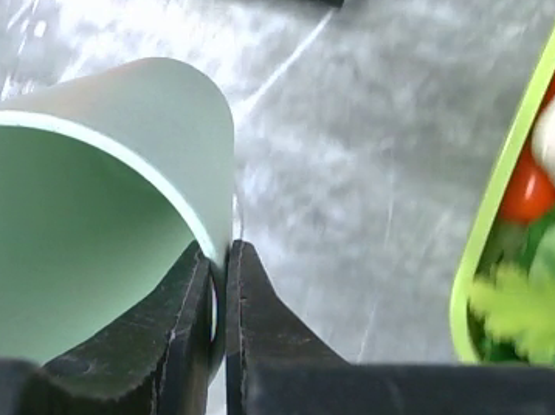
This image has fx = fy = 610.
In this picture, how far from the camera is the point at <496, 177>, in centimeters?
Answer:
About 31.2 cm.
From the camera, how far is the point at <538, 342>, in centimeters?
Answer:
29.3 cm.
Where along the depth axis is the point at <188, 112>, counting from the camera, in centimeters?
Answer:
About 18.6 cm from the camera.
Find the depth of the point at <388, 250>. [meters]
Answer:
About 0.400 m.
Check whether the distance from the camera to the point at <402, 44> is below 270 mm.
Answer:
nope
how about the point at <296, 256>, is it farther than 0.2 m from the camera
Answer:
yep
